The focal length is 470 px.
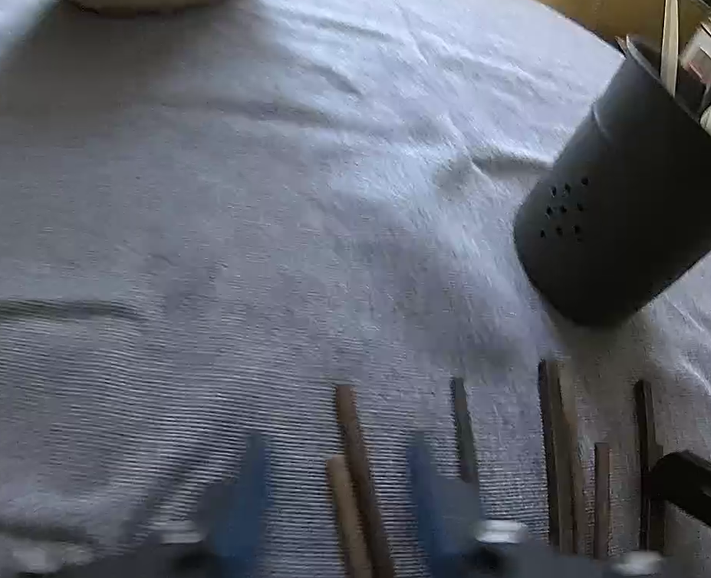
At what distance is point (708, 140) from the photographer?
108mm

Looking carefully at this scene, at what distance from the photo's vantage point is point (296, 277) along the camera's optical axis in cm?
16.0

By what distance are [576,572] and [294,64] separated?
25.2 centimetres

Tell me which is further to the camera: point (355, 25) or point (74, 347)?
point (355, 25)

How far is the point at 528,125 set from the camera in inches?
10.42

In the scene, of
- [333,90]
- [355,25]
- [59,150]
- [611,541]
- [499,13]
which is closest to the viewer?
[611,541]

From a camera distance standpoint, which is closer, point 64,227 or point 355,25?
point 64,227

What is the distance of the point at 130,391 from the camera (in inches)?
4.85

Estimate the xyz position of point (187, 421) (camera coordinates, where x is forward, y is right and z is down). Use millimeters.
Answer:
(123, -47, 37)

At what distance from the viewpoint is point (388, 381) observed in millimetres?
148

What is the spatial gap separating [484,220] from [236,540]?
6.67 inches

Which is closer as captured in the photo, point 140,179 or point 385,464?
point 385,464

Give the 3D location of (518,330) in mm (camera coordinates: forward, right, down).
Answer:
(173, 63, 15)

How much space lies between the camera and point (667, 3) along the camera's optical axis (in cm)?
13.4

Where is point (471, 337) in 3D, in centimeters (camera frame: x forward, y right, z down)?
(16.5, 4.2, 1.7)

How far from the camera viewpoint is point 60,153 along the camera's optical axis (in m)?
0.16

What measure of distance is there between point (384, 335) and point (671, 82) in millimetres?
159

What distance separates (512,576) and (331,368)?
91 mm

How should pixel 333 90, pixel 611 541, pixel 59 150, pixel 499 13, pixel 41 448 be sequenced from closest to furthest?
1. pixel 41 448
2. pixel 611 541
3. pixel 59 150
4. pixel 333 90
5. pixel 499 13

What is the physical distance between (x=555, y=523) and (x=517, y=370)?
57 mm

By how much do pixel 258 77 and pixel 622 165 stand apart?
174mm

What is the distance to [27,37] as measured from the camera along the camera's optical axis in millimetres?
206

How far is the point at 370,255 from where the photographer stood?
0.569 ft
